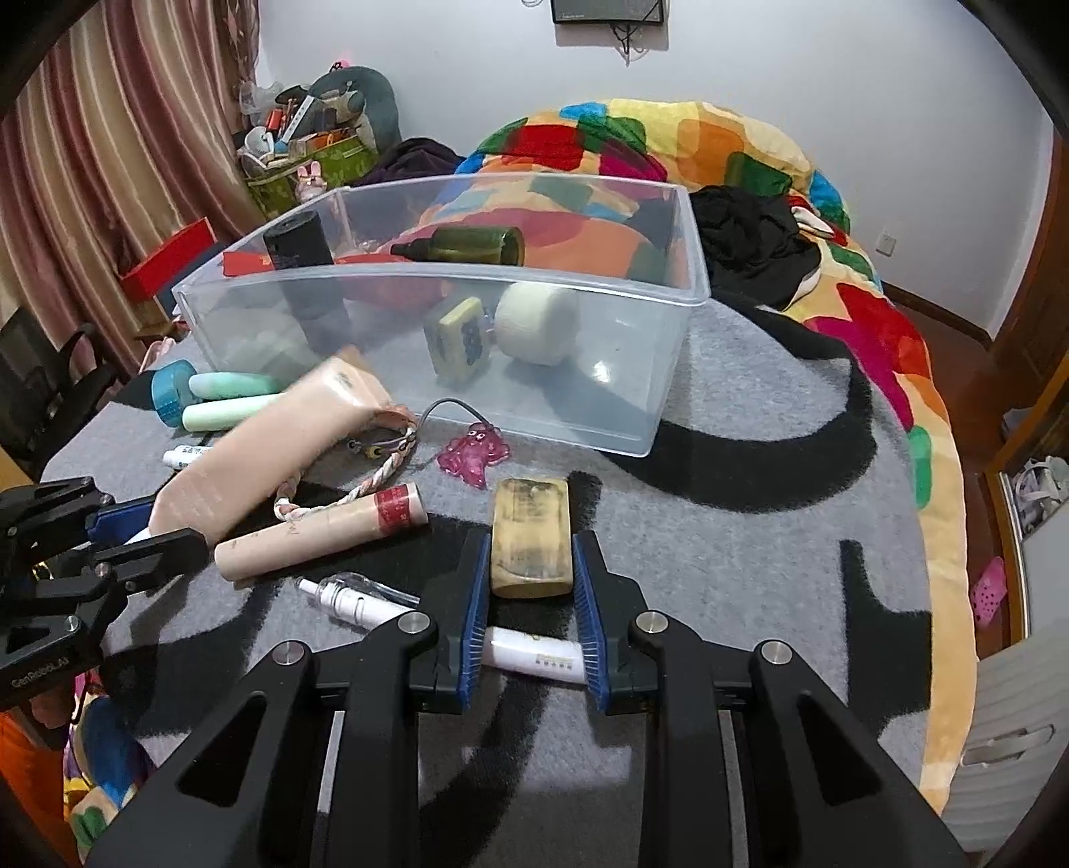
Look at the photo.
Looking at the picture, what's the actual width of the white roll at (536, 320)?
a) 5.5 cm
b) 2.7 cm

b) 2.7 cm

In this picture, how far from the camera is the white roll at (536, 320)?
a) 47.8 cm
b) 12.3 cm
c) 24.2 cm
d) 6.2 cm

b) 12.3 cm

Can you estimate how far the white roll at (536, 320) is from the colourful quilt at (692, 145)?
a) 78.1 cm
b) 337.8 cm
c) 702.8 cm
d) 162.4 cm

a) 78.1 cm

